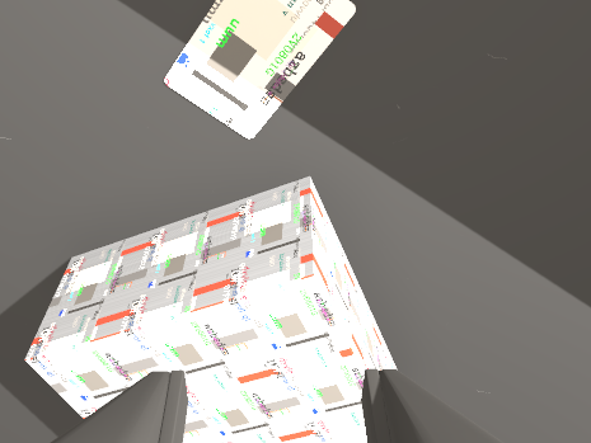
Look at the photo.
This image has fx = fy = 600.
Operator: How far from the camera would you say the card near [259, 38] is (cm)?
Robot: About 28.7 cm.
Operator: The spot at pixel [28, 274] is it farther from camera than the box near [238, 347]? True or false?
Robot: true
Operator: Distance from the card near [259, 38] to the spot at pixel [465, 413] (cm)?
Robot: 32.5 cm
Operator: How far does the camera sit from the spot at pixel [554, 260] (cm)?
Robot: I'd estimate 36.9 cm.
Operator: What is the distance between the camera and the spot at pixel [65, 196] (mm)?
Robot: Its depth is about 340 mm.
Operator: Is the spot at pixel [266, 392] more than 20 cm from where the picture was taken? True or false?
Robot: true
